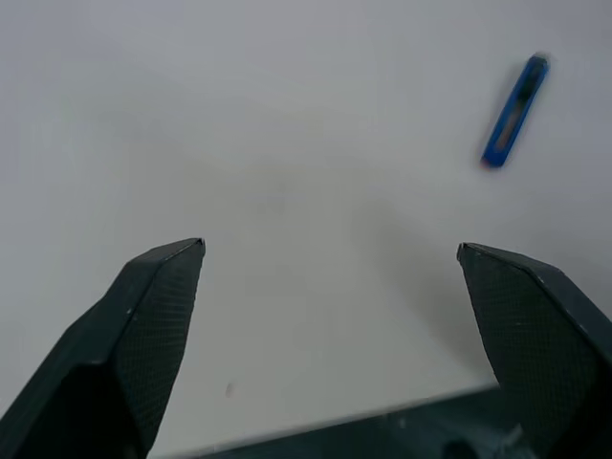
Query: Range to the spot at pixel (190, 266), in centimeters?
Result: about 9 centimeters
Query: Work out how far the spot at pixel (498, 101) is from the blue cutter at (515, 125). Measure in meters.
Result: about 0.02 meters
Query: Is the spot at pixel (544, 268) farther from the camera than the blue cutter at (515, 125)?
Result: no
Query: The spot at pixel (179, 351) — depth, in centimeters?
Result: about 8 centimeters
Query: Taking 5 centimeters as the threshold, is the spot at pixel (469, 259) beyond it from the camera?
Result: yes
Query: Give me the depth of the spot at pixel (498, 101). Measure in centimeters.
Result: about 24 centimeters
